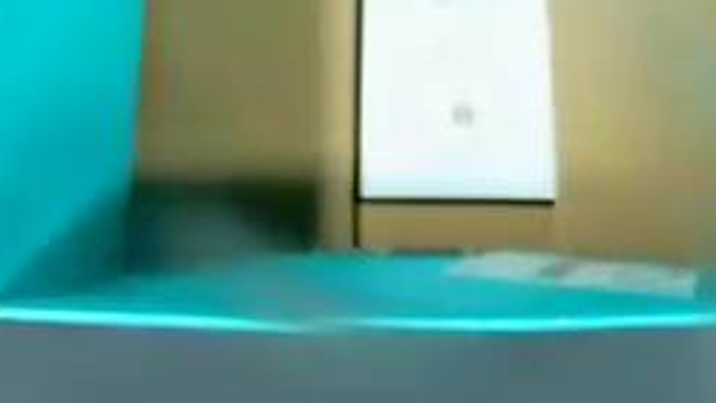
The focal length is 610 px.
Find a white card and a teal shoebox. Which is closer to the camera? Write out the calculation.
White card: pixel (455, 64), depth ≈ 34.5 cm
Teal shoebox: pixel (41, 44), depth ≈ 23.3 cm
Depths: 23.3 < 34.5
Closer to the camera: teal shoebox
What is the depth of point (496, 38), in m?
0.345
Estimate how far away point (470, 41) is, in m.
0.345
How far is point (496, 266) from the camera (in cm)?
29.9
